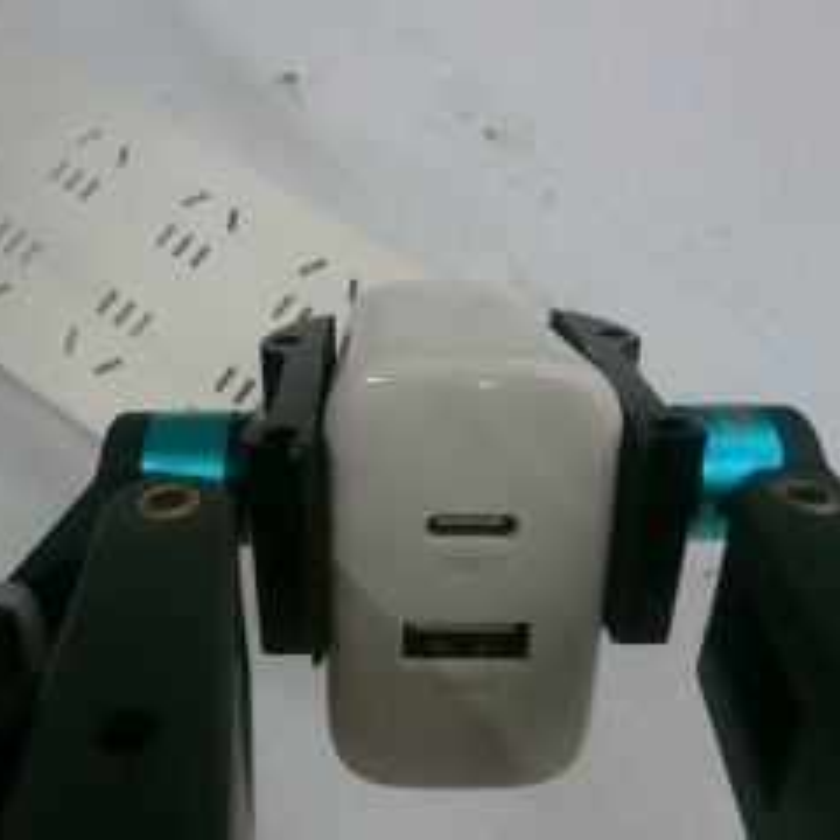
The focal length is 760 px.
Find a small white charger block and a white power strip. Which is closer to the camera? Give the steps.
Small white charger block: at (470, 414), depth ~ 7.7 cm
White power strip: at (110, 257), depth ~ 21.3 cm
Compare the depths: 7.7 < 21.3
Answer: small white charger block
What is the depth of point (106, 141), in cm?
22.7
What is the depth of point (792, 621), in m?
0.061
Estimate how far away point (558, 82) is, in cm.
26.5
